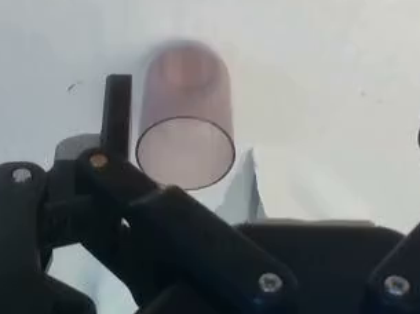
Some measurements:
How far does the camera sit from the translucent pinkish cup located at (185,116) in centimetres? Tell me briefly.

Roughly 56.7cm from the viewpoint.

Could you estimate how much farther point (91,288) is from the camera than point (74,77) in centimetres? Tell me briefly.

Estimated 13.1cm.

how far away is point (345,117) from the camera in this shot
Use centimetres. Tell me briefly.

I'd say 67.9cm.

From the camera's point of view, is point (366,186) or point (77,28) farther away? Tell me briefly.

That would be point (366,186).

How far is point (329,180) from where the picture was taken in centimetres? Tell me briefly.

It's roughly 72.5cm from the lens.

